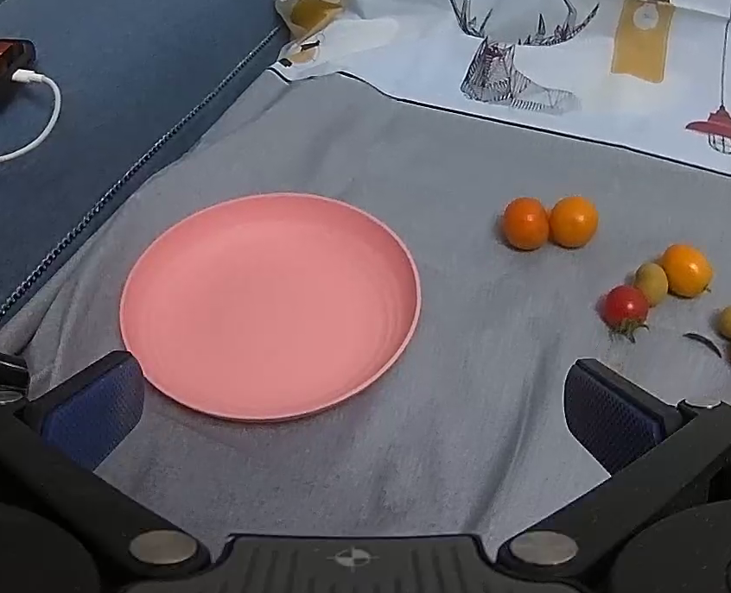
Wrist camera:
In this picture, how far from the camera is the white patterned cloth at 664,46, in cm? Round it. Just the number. 63
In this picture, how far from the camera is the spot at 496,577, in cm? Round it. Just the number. 6
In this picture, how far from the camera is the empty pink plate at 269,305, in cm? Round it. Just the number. 45
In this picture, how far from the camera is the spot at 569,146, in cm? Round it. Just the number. 57
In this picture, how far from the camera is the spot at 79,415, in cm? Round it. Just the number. 11
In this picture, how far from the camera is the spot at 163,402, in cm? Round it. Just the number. 39
